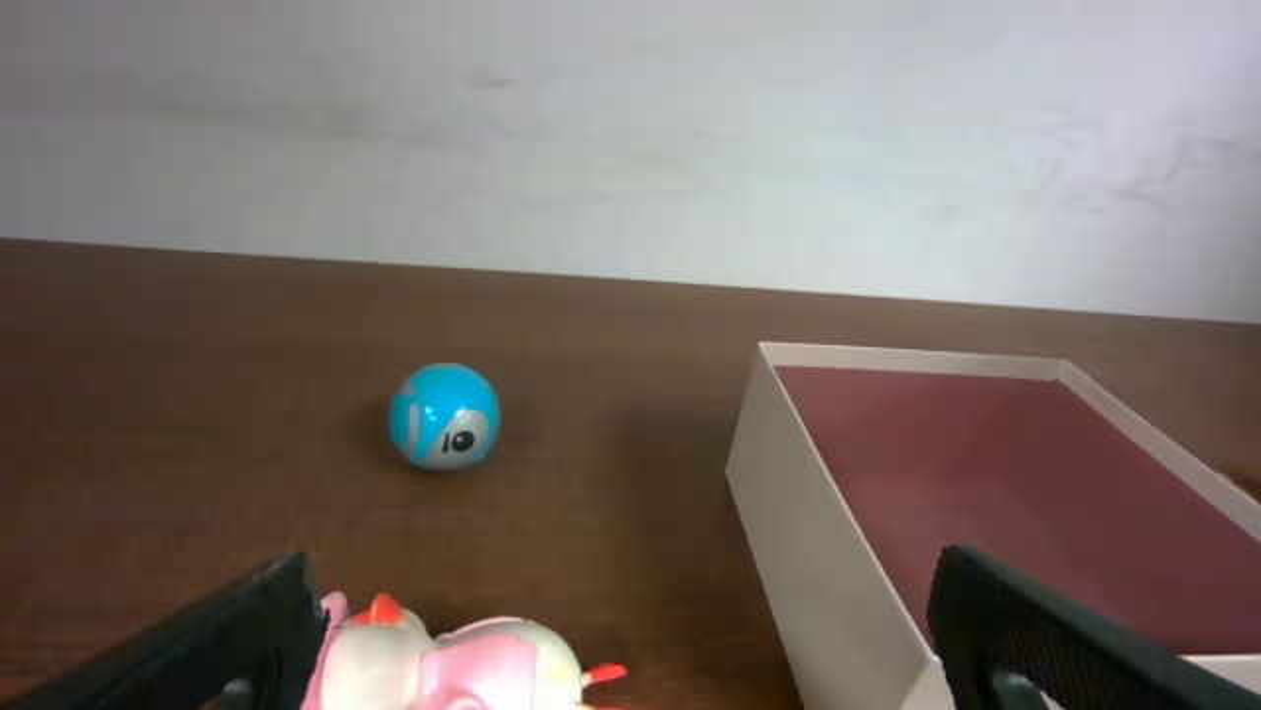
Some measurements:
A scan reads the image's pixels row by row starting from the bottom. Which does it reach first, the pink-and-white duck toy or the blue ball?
the pink-and-white duck toy

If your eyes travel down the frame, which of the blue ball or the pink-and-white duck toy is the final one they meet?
the pink-and-white duck toy

